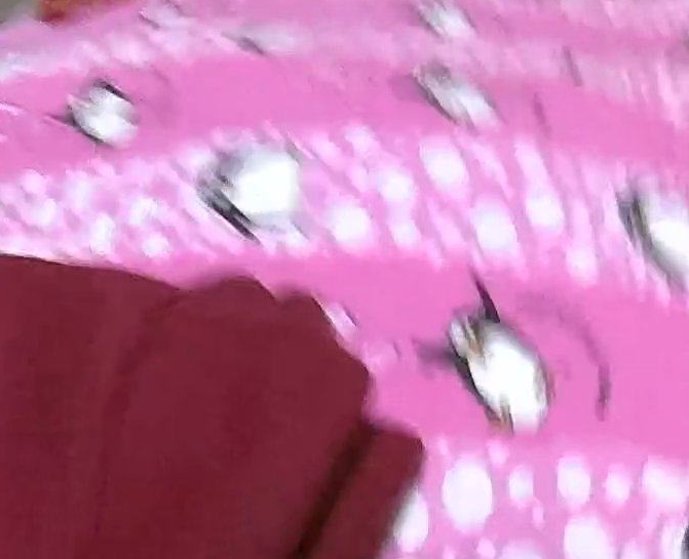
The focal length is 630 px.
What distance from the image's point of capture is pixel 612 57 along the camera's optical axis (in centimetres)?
36.7

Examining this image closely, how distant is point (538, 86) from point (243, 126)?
151 mm

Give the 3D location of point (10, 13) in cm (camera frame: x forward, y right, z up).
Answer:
(131.9, -74.1, 71.4)

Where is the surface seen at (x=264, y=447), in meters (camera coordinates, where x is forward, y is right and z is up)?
(0.152, -0.020, -0.042)

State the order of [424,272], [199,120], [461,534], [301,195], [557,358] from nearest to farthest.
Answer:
[461,534] → [557,358] → [424,272] → [301,195] → [199,120]

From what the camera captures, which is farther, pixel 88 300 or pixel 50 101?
pixel 50 101

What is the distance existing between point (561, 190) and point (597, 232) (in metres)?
0.02

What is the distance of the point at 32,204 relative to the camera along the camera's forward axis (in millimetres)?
330

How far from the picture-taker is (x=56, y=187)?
32.9 centimetres

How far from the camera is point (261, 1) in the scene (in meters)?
0.42

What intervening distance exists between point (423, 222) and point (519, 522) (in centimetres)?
12.5

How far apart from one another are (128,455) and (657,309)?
206 millimetres

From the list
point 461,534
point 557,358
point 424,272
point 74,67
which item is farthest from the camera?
point 74,67

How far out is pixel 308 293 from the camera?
24.9 centimetres

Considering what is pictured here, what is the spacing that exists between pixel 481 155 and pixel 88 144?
20.7 centimetres

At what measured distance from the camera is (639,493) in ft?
0.61

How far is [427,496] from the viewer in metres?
0.19

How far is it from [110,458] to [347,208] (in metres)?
0.15

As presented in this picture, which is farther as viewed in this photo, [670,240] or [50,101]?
[50,101]

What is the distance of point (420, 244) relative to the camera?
25.5 centimetres

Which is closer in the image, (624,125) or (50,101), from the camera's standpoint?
(624,125)

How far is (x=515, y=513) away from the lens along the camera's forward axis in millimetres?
186

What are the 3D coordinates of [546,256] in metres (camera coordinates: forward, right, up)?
(0.247, 0.082, 0.013)
